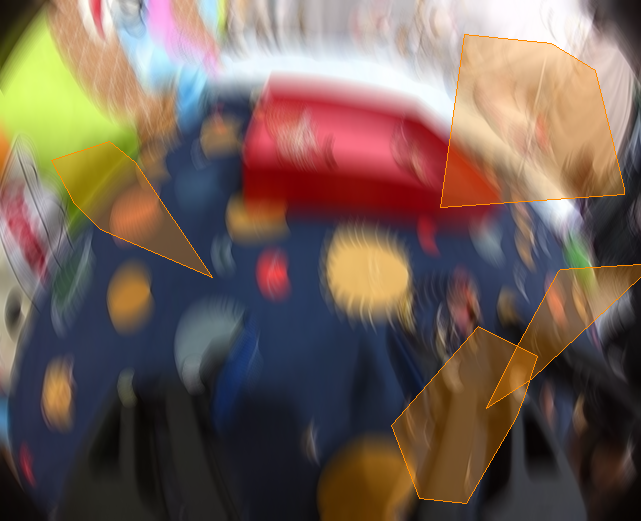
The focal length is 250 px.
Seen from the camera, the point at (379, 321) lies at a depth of fifteen centimetres.
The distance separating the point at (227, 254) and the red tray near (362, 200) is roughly eleven centimetres.
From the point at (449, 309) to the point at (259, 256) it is fourteen centimetres.
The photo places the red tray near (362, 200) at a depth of eighteen centimetres.
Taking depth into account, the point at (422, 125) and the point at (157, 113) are thirty-nine centimetres apart.
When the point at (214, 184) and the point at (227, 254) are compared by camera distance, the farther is the point at (214, 184).
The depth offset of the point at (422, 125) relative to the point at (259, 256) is sixteen centimetres.
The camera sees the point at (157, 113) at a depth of twenty-four centimetres.
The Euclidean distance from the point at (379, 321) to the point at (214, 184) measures eighteen centimetres.
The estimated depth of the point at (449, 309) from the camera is sixteen centimetres.
